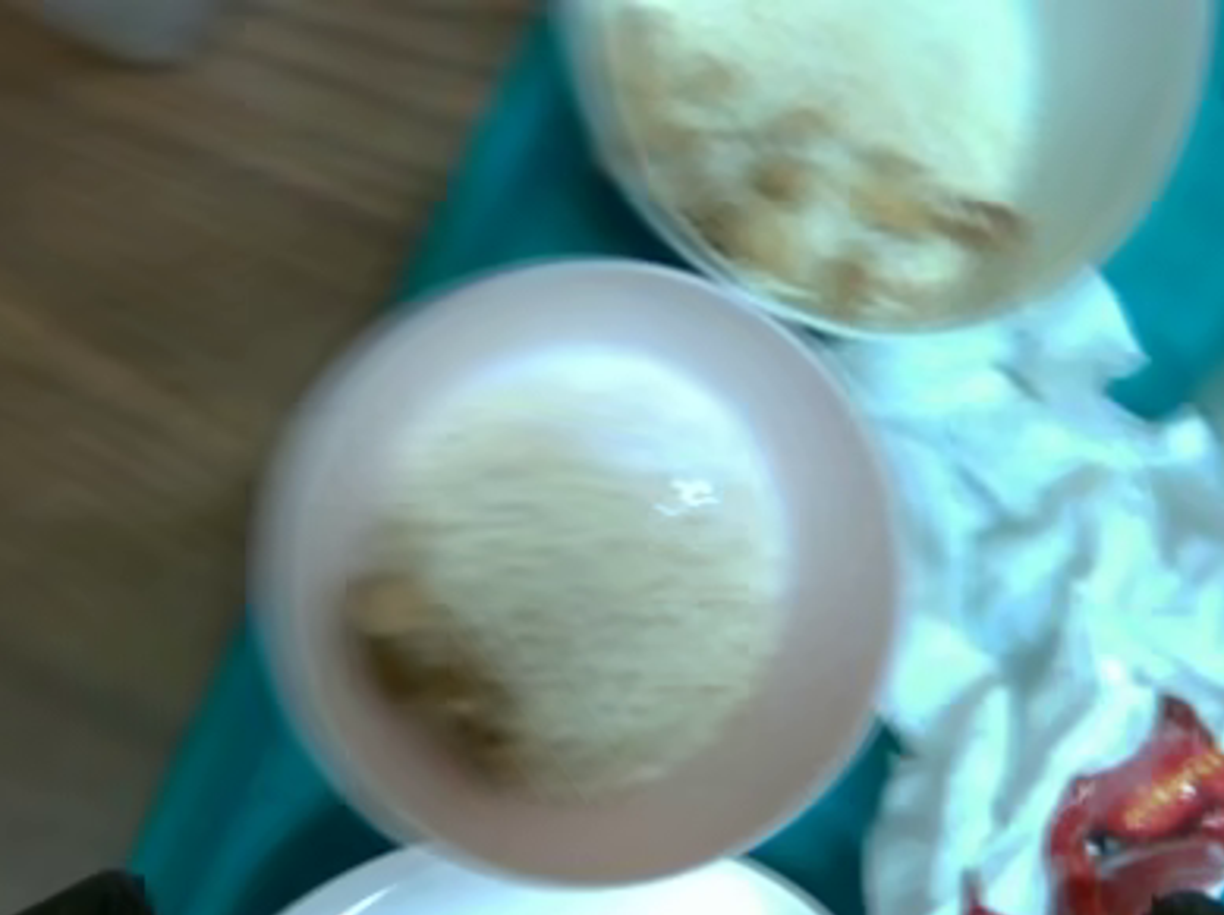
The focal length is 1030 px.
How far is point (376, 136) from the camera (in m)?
0.22
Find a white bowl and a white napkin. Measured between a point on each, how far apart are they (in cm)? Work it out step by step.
White bowl: pixel (602, 312), depth ≈ 19.4 cm
White napkin: pixel (1106, 595), depth ≈ 21.1 cm
Offset in the image plane ≈ 11.6 cm
Depth offset = 21.1 − 19.4 = 1.7 cm
Total distance = √(offset in the image plane² + depth offset²) = √(11.6² + 1.7²) = 11.7 cm
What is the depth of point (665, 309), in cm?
19.2
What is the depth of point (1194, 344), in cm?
25.1
